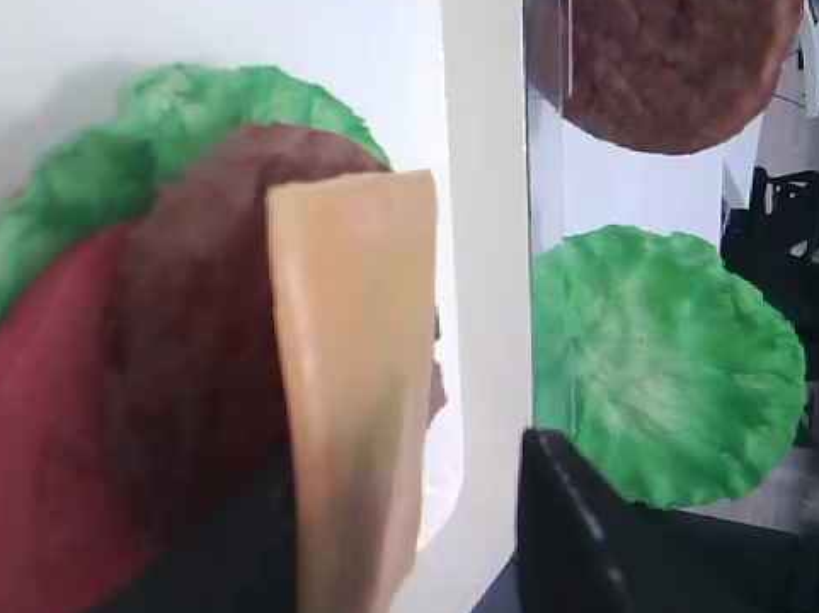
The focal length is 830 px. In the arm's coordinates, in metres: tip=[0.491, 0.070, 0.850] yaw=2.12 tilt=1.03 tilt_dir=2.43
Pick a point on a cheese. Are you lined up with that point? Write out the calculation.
Cheese: pixel (356, 392)
Where the gripper would land if it went straight down: (383, 452)
Gap right in the image ≈ -0.008 m
Gap up in the image ≈ 0.011 m
Image right, in the arm's axes = (cos(yaw), sin(yaw)) = (cos(2.12), sin(2.12)) = (-0.522, 0.853)
Image up, in the arm's axes = (-sin(yaw), cos(yaw)) = (-0.853, -0.522)
Move = gap right * image right + gap up * image up = -0.008 * (-0.522, 0.853) + 0.011 * (-0.853, -0.522) = (-0.005, -0.013) m
Target = tip + move = (0.491, 0.070) + (-0.005, -0.013) = (0.486, 0.057) m
Length of the move = sqrt((-0.005)^2 + (-0.013)^2) = 0.014 m
Lined up (within 0.02 m)? 0.014 < 0.02, so yes
